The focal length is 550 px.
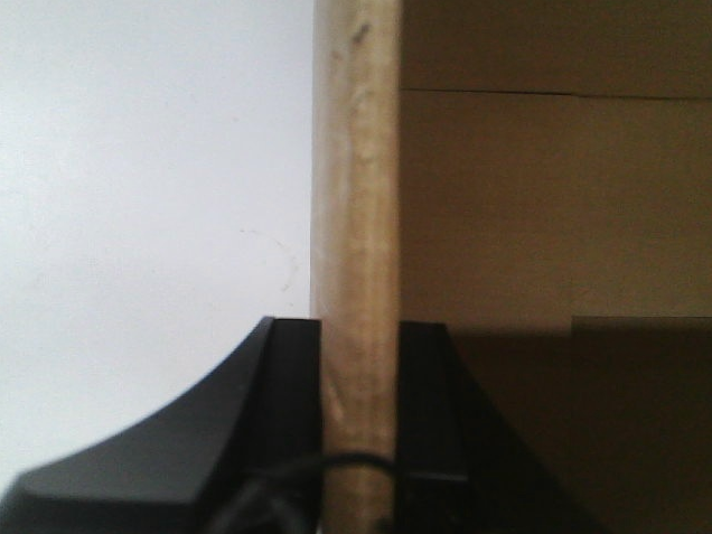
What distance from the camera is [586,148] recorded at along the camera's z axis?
35.3 centimetres

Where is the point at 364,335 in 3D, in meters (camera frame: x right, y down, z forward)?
(0.001, 0.010, 0.081)

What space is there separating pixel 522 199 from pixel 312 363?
0.904 ft

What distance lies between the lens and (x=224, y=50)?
0.394 meters

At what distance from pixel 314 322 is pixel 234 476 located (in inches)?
1.64

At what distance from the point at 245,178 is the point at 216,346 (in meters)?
0.122

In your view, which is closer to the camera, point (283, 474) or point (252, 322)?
point (283, 474)

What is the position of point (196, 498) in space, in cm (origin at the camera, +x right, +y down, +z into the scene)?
(-1.6, 2.4, 5.8)

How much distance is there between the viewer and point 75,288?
1.240 feet

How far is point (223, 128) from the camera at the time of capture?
396 millimetres

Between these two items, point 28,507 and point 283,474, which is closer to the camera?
point 28,507

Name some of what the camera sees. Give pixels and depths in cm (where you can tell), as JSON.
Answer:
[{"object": "thin dark cable", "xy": [278, 474]}, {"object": "box", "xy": [490, 211], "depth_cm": 34.1}]

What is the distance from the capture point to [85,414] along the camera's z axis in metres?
0.377

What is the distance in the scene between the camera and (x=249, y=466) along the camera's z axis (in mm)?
78

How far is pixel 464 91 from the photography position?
1.093ft

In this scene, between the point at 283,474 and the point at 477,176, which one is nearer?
the point at 283,474

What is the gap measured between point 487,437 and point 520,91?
0.989 feet

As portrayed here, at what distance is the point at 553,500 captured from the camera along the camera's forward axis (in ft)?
0.232
